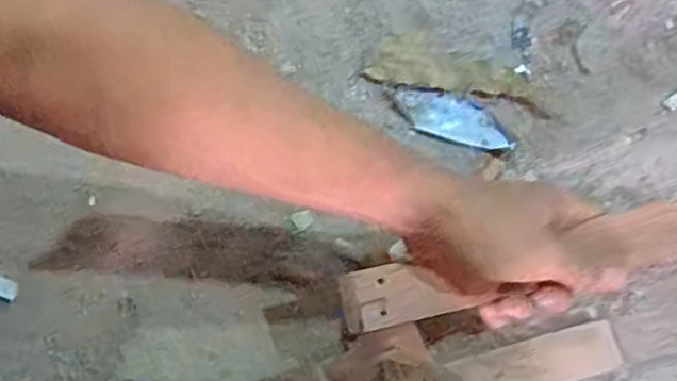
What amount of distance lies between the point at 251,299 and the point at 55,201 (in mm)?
163

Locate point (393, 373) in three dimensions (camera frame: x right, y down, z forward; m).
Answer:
(0.027, 0.089, 0.339)

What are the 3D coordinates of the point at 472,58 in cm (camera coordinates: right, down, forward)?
(10.6, -10.5, 55.2)

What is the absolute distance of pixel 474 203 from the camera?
389 mm

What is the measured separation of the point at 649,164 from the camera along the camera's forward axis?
0.54 metres

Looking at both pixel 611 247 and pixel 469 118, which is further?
pixel 469 118

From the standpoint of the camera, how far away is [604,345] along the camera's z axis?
0.51m

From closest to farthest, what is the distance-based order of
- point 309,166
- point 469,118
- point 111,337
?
1. point 309,166
2. point 111,337
3. point 469,118

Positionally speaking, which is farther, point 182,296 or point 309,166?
point 182,296

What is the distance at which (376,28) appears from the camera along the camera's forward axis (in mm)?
551

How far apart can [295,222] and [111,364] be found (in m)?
0.16

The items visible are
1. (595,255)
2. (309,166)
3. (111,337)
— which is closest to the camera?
(309,166)

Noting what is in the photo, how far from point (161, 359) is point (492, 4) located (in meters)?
0.38

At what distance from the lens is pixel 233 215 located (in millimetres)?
504

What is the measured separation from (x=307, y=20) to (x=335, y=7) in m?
0.03

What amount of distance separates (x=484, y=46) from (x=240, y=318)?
288 mm

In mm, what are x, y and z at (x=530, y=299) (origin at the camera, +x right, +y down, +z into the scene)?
(117, 67, 427)

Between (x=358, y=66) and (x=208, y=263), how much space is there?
0.630ft

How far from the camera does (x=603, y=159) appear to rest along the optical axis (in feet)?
1.78

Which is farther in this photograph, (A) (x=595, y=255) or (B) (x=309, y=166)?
(A) (x=595, y=255)

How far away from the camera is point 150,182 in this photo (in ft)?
1.67

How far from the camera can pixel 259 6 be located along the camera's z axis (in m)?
0.55

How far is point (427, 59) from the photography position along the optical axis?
54.7 cm
